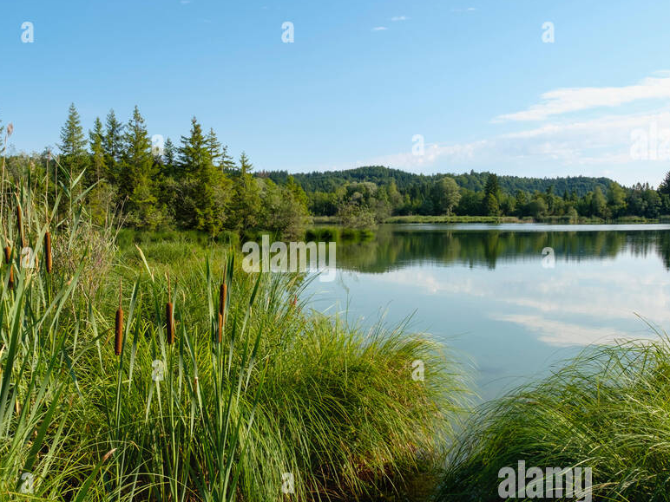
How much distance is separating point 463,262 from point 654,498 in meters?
22.3

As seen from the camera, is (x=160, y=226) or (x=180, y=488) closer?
(x=180, y=488)

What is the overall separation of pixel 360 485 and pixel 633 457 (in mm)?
1849

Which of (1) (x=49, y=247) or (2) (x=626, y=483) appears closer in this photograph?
(1) (x=49, y=247)

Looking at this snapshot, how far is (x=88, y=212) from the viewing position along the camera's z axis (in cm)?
620

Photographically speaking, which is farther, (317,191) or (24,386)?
(317,191)

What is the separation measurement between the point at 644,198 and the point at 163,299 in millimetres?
55765

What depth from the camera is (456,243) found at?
125 ft

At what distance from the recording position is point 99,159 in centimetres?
2682

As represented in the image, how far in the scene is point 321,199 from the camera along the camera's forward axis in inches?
2562

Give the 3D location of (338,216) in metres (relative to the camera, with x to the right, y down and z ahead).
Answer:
(0.13, -3.40, 56.26)

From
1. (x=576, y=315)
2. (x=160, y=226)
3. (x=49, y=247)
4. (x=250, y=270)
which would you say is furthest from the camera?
(x=160, y=226)

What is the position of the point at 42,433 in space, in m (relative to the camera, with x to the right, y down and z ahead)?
(-1.00, 0.62, 1.72)

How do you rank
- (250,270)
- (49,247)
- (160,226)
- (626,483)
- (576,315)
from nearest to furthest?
(49,247), (626,483), (250,270), (576,315), (160,226)

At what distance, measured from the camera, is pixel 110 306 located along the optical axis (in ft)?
17.6

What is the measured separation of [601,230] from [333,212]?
26.6 m

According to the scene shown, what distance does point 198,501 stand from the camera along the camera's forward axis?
3186mm

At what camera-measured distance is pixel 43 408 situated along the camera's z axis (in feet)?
8.99

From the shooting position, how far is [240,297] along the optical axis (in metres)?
3.32

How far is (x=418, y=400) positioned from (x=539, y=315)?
25.7ft

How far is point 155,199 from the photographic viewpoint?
3638cm

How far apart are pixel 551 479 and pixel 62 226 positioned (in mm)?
7047

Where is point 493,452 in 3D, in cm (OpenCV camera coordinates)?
(114, 147, 395)
